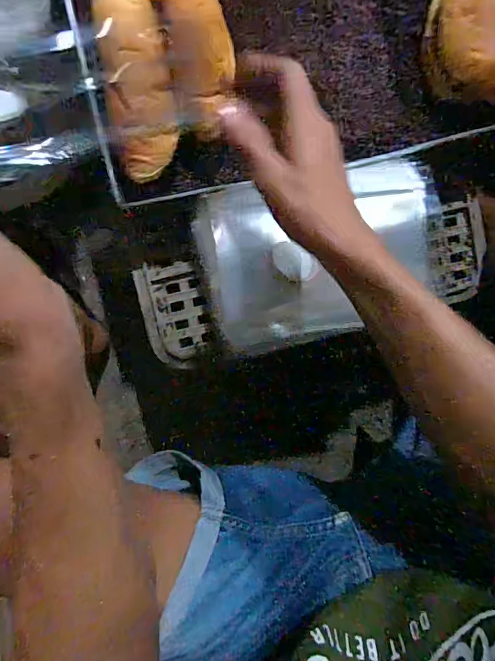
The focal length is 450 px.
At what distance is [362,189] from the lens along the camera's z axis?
0.453m

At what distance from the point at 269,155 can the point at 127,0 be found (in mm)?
220

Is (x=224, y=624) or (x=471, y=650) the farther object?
(x=224, y=624)

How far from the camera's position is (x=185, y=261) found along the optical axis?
0.509 metres

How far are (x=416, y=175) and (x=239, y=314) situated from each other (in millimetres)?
219

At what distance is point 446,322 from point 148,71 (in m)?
0.325

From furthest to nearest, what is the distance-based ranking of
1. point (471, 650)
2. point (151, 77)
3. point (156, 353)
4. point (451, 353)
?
point (156, 353) > point (151, 77) > point (451, 353) > point (471, 650)

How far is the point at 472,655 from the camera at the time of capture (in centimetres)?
23.8

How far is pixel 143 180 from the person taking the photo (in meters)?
0.428

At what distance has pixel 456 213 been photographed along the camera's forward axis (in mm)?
523

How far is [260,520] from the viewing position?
16.60 inches

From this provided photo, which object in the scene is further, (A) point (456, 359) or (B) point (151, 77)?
(B) point (151, 77)

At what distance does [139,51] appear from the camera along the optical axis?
390 mm

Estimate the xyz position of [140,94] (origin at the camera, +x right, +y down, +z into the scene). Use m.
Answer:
(-0.094, -0.208, 0.399)

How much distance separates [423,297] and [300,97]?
15.5cm

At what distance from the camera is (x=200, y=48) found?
1.302 feet

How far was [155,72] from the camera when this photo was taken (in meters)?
0.399

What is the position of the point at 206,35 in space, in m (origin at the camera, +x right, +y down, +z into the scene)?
(-0.036, -0.255, 0.393)

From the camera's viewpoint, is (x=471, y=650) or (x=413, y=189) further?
(x=413, y=189)

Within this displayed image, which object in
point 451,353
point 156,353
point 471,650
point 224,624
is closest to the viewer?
point 471,650

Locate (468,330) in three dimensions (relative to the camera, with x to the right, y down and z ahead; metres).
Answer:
(0.144, 0.000, 0.295)

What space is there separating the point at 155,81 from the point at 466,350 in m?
0.341

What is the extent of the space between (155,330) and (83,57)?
0.272 meters
